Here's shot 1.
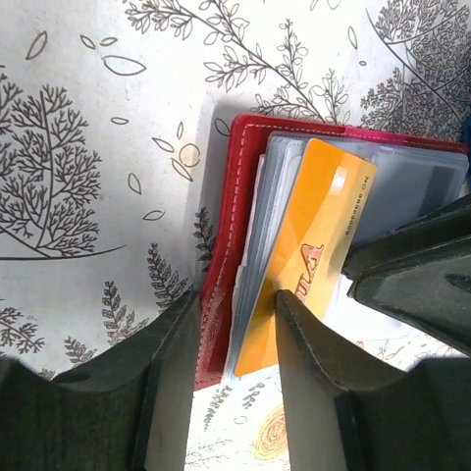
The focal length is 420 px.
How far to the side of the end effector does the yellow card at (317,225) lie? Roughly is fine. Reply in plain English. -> 3 centimeters right, roughly.
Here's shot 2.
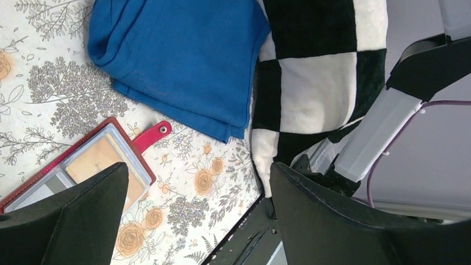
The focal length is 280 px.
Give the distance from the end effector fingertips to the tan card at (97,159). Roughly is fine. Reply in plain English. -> approx 20 centimeters
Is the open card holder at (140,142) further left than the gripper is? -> yes
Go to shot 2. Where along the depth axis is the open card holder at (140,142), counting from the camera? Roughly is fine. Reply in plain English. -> I'd estimate 37 centimeters.
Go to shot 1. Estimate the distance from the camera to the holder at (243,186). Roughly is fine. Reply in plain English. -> 14 centimeters, roughly.
